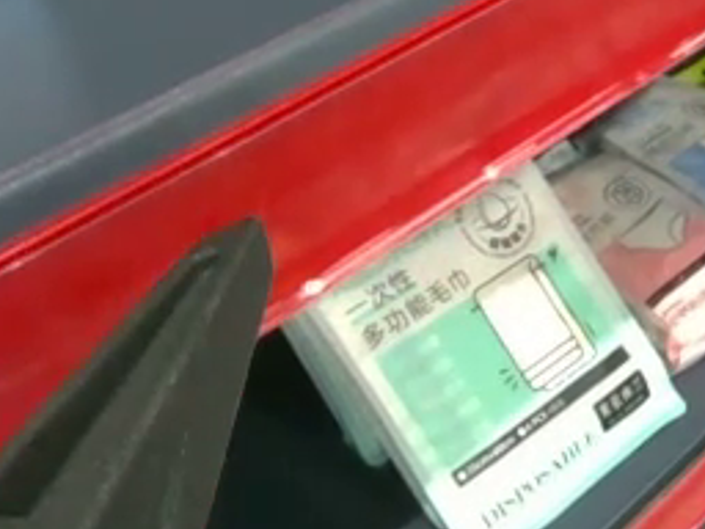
> I'm trying to figure out if the spot at pixel (161, 172) or the spot at pixel (541, 183) is closer to the camera. Which?
a. the spot at pixel (541, 183) b. the spot at pixel (161, 172)
b.
> From where this photo was taken, how far away is the spot at pixel (419, 274)?
a. 17.3 centimeters b. 31.1 centimeters c. 56.0 centimeters
c.
> How far does the camera sit from the spot at pixel (334, 155)?
a. 9.6 centimeters b. 19.9 centimeters
b.
> Find the distance between the spot at pixel (373, 136) and the camera.
a. 36.8 centimeters b. 11.0 centimeters c. 20.1 centimeters
c.
> I'd like to know which is nearer the camera: the spot at pixel (582, 340) or the spot at pixel (229, 26).
a. the spot at pixel (582, 340) b. the spot at pixel (229, 26)
b.
> how far is it the spot at pixel (541, 183) to the spot at pixel (373, 136)
a. 41.0 centimeters b. 27.8 centimeters
a.
